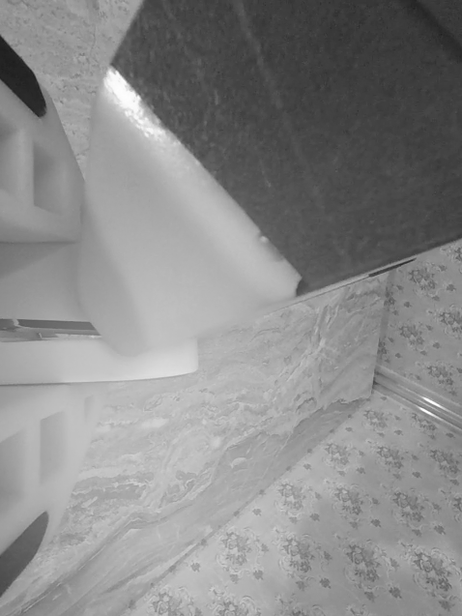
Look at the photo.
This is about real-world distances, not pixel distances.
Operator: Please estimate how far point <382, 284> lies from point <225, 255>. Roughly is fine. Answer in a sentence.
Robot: As the crow flies, point <382, 284> to point <225, 255> is 615 millimetres.
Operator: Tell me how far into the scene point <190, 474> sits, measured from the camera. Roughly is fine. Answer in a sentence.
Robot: In camera coordinates, point <190, 474> has a depth of 460 millimetres.
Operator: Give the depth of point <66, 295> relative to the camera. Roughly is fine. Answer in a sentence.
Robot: Point <66, 295> is at a depth of 69 millimetres.
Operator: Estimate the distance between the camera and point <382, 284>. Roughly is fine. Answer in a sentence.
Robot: The depth of point <382, 284> is 607 millimetres.
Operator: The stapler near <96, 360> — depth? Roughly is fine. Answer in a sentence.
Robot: In this image, the depth of the stapler near <96, 360> is roughly 68 millimetres.
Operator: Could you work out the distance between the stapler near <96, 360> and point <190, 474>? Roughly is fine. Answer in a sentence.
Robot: As the crow flies, the stapler near <96, 360> to point <190, 474> is 438 millimetres.
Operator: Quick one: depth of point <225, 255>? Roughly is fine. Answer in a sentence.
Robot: The estimated depth of point <225, 255> from the camera is 44 millimetres.
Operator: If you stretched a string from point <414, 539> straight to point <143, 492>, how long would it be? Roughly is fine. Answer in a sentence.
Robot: Going straight from point <414, 539> to point <143, 492> covers 392 millimetres.
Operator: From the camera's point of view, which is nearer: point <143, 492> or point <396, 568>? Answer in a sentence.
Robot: Of point <143, 492> and point <396, 568>, nearest the camera position is point <143, 492>.
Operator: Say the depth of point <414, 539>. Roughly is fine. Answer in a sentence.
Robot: Point <414, 539> sits 525 millimetres from the camera.
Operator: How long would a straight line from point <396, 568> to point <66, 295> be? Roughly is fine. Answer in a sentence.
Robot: The distance separating point <396, 568> and point <66, 295> is roughly 604 millimetres.
